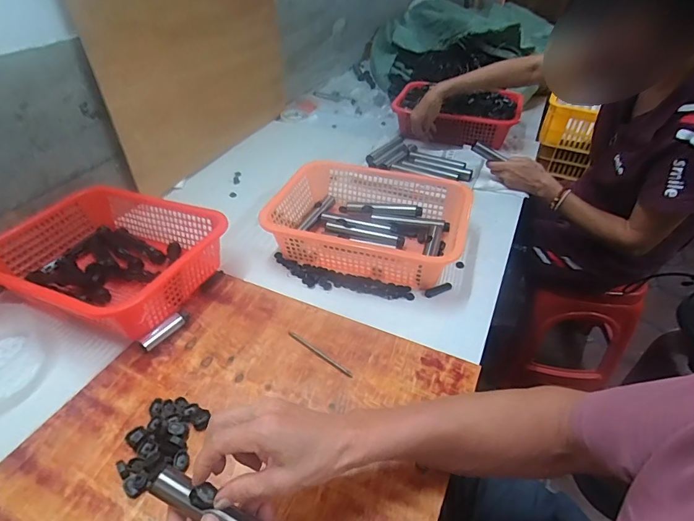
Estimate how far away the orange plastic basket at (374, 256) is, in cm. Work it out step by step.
Opposite edges: (258, 214), (464, 251)
Physical size ≈ 37.9 cm
Size in pixels = √((464 - 258)² + (251 - 214)²) = 209 px
Focal length ≈ 410 px
Distance = focal length · physical size / size in pixels = 410 · 37.9 / 209 = 74.3 cm
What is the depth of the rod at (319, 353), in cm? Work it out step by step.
Opposite edges: (288, 332), (352, 377)
Physical size ≈ 10.7 cm
Size in pixels = √((352 - 288)² + (377 - 332)²) = 78 px
Distance = focal length · physical size / size in pixels = 410 · 10.7 / 78 = 56.2 cm
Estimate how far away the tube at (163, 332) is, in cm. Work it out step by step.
Opposite edges: (142, 347), (186, 314)
Physical size ≈ 7.8 cm
Size in pixels = √((186 - 142)² + (347 - 314)²) = 55 px
Distance = focal length · physical size / size in pixels = 410 · 7.8 / 55 = 58.1 cm
